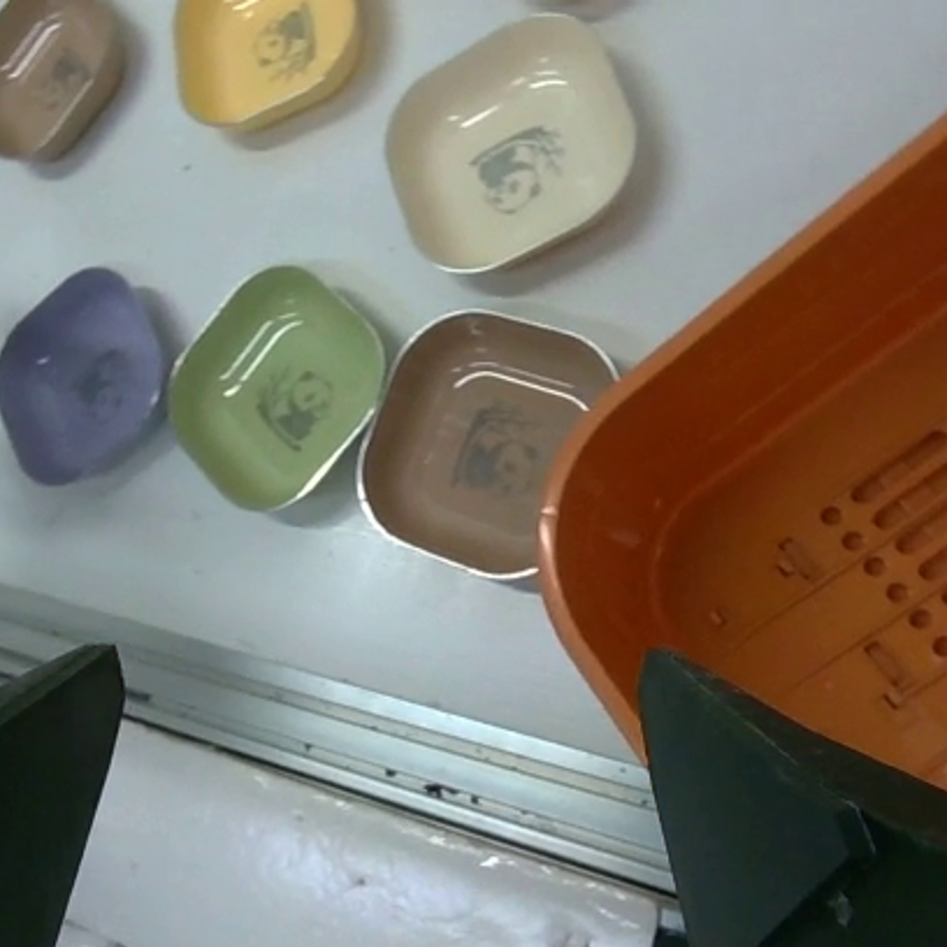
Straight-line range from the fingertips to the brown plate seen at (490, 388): 16.7 in.
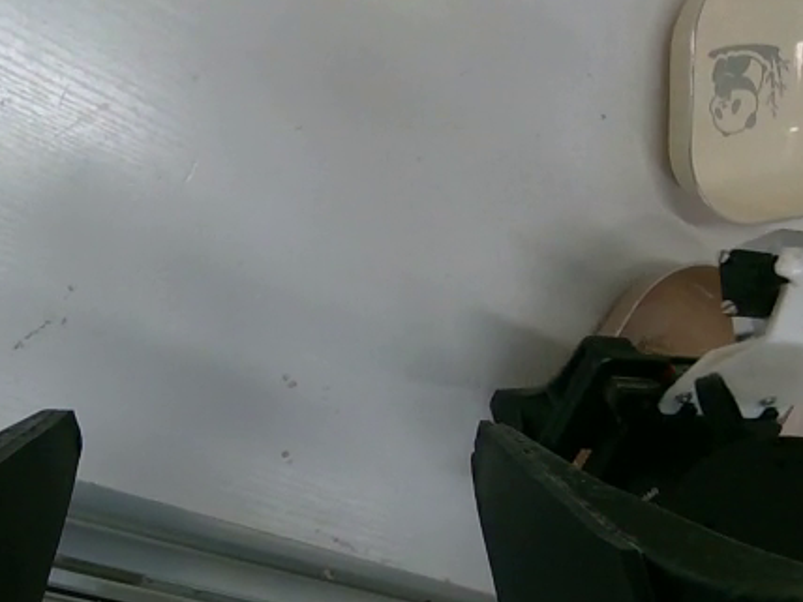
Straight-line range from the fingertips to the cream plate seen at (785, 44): 17.2 in.
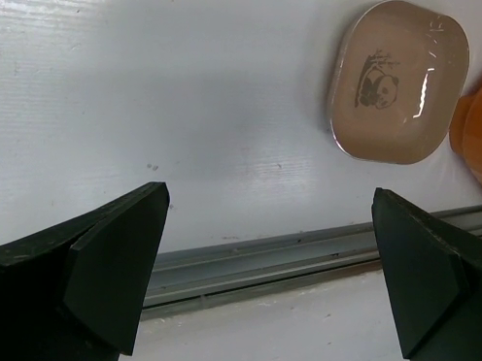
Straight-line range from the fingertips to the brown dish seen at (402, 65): 11.1 in.
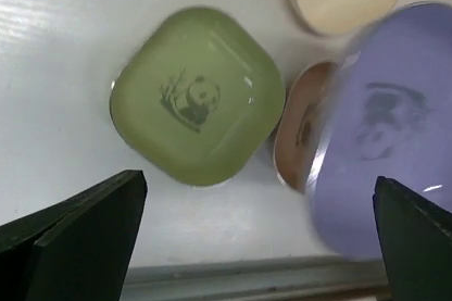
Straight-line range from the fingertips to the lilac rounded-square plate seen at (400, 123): 6.0 in.
